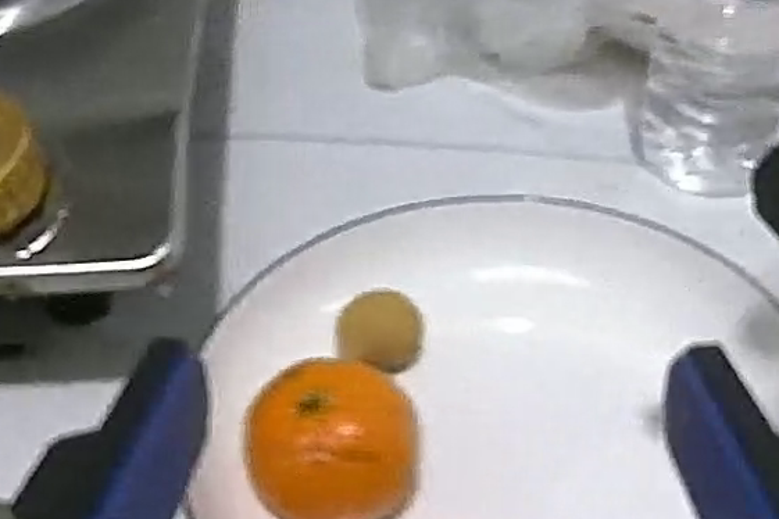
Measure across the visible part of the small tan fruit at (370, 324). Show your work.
Real size ≈ 2.7 cm
Edges: (339, 313), (424, 344)
Apparent size = √((424 - 339)² + (344 - 313)²) = 90 px
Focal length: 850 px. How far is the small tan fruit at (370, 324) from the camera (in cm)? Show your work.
Depth = focal length · real size / apparent size = 850 · 2.7 / 90 = 25.5 cm
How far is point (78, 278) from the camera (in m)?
0.207
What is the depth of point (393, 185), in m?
0.347
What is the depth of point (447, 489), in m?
0.215
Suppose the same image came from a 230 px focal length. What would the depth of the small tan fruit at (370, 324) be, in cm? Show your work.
Depth = focal length · real size / apparent size = 230 · 2.7 / 90 = 6.9 cm
